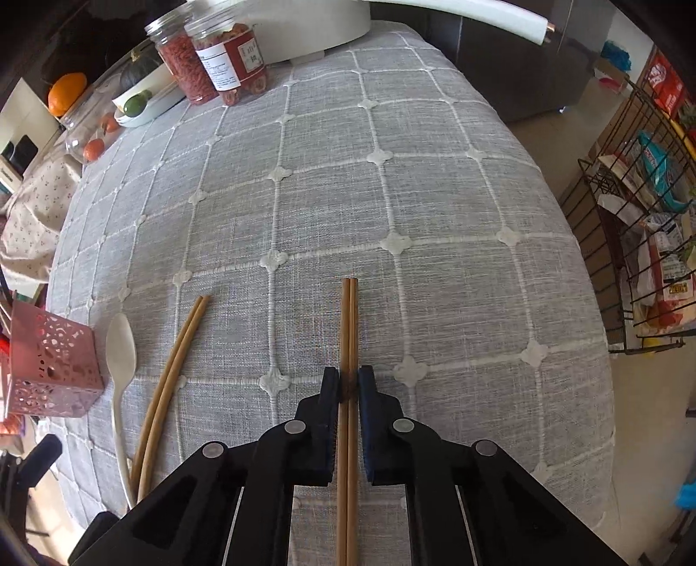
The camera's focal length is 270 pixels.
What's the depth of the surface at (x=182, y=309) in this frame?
about 15.4 centimetres

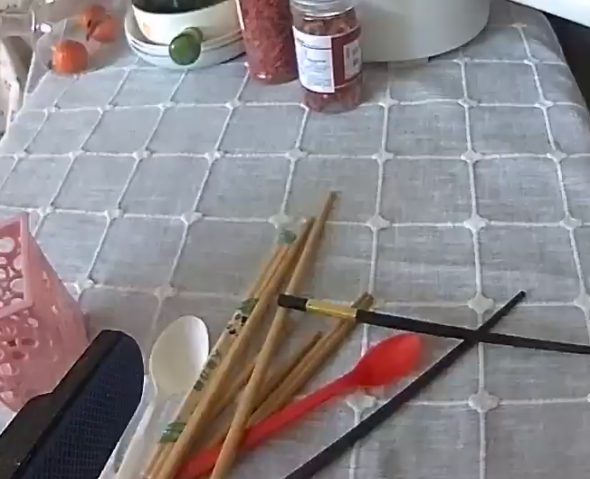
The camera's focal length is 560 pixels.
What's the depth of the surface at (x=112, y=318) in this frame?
about 38.7 centimetres

